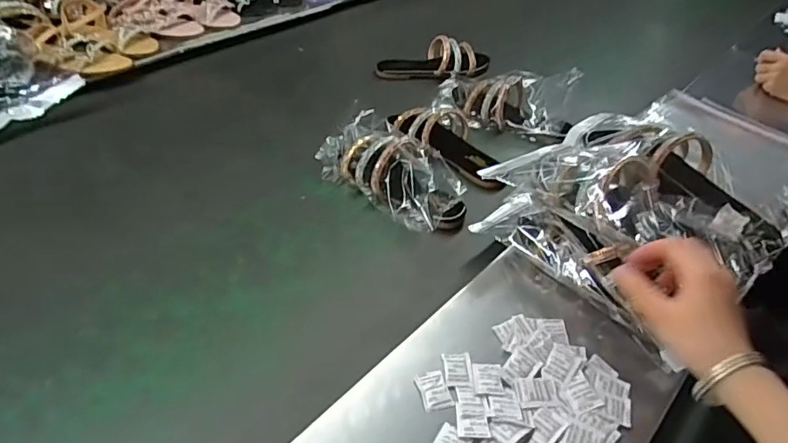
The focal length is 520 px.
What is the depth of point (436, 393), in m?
0.511
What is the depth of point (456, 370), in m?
0.526
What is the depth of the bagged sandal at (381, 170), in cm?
78.7
